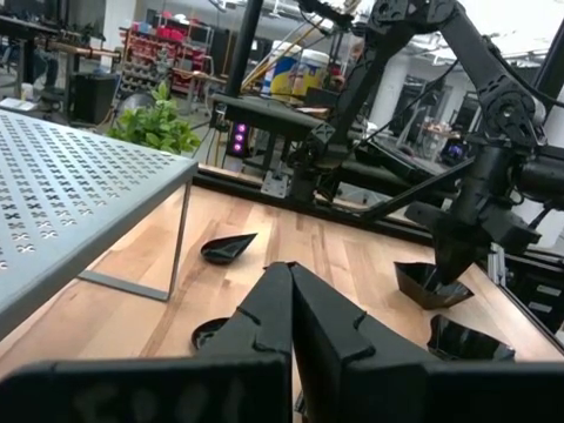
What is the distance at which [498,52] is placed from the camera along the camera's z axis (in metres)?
0.529

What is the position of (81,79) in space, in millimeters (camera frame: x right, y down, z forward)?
(-1915, -1264, 3513)

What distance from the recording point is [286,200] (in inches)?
29.73

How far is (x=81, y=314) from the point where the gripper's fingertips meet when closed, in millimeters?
317

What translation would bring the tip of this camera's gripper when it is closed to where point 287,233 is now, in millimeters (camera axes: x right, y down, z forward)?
(4, 17, 536)

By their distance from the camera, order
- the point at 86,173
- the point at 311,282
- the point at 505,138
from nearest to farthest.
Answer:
1. the point at 311,282
2. the point at 86,173
3. the point at 505,138

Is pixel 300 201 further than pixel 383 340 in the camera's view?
Yes

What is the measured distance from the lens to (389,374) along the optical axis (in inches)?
1.90

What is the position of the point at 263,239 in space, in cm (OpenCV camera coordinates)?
(-3.0, 4.4, 60.4)

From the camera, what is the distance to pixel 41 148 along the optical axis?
10.17 inches

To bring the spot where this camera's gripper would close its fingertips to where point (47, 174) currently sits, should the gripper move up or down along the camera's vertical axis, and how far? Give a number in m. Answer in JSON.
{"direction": "up", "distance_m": 0.043}

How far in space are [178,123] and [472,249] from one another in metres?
0.502

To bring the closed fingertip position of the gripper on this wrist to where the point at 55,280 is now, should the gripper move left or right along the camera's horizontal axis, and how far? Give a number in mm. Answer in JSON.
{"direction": "left", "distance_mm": 95}

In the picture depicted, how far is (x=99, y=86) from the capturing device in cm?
358.3

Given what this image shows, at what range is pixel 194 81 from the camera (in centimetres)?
400.9

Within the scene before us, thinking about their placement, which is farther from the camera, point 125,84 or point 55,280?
point 125,84

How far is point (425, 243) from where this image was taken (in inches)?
30.05

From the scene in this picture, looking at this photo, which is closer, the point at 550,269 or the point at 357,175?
the point at 550,269

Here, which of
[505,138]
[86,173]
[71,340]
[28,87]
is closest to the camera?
[86,173]

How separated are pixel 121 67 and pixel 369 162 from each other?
11.809ft

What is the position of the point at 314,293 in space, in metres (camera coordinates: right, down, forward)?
(0.007, 0.018, 0.086)

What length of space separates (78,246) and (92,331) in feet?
0.678

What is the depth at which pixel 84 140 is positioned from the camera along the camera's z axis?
0.306 metres

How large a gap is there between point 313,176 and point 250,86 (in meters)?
0.627

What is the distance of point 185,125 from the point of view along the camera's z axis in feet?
2.161

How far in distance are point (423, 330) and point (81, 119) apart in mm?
3988

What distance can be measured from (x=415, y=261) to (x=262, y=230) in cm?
27.4
